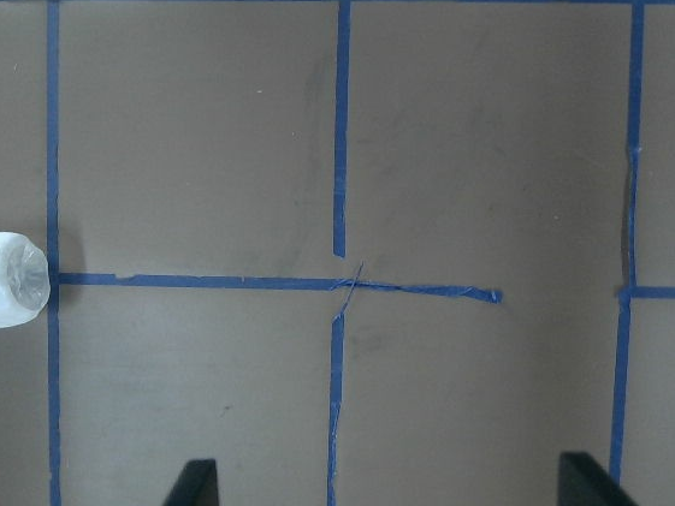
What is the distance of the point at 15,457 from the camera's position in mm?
485

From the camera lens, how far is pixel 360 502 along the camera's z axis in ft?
1.558

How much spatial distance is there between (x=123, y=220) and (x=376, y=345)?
238mm

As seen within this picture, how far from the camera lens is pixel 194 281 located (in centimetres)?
47.4

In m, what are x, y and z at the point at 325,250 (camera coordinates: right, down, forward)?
(-0.010, -0.002, 0.468)

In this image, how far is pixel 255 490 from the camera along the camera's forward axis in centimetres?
47.8

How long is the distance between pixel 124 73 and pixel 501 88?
1.020 ft

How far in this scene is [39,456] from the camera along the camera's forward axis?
484mm

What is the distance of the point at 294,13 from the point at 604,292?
34.4cm

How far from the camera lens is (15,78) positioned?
0.473m

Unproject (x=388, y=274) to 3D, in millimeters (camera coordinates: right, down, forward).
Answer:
(42, 18, 467)

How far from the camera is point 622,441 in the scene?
0.465 m

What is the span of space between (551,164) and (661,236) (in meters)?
0.108

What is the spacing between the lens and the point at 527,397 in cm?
46.6

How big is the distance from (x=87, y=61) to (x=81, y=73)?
1.1 centimetres

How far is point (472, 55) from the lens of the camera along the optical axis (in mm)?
458

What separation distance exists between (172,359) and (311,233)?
16.1 centimetres

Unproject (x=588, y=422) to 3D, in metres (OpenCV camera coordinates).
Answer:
(0.212, 0.143, 0.465)
